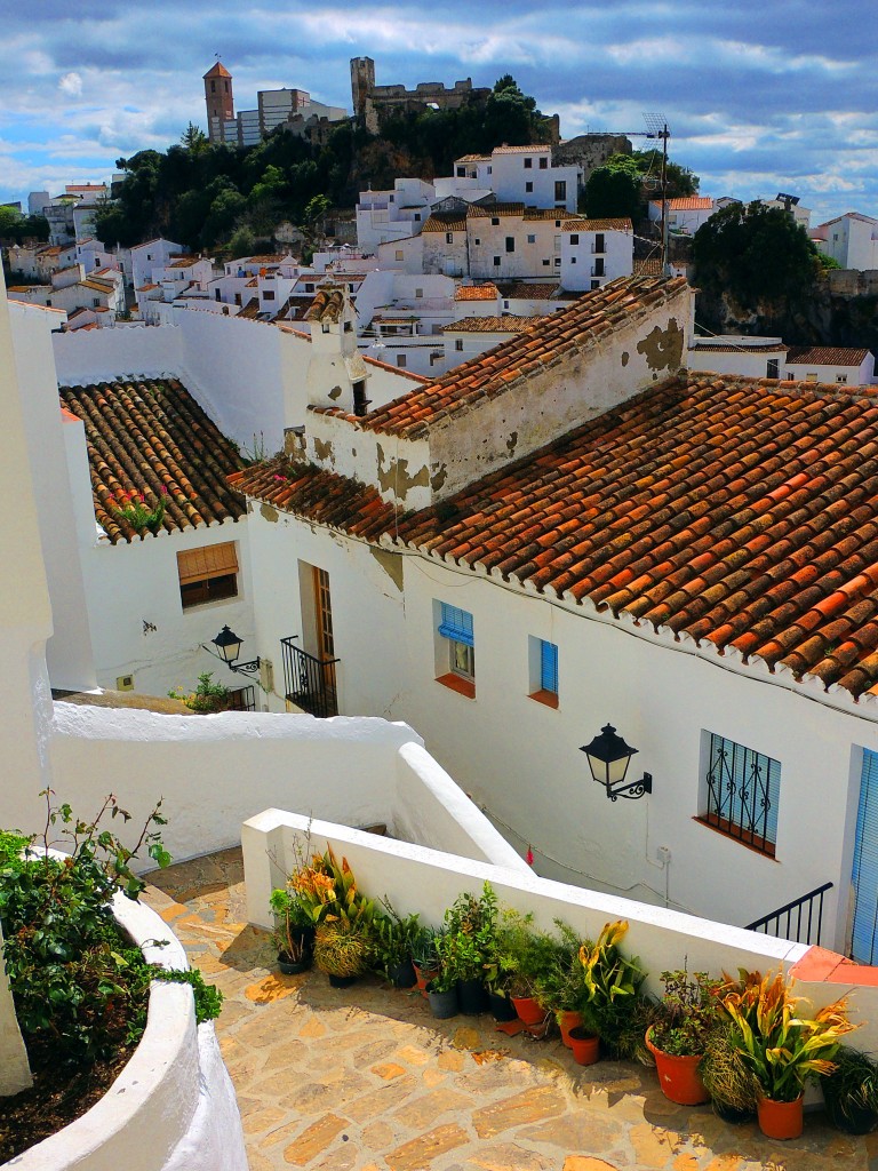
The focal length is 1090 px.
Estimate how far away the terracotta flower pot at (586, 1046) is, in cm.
615.6
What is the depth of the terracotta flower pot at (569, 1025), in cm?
623.6
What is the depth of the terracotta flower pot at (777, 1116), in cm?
534.4
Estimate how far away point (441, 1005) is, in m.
6.80
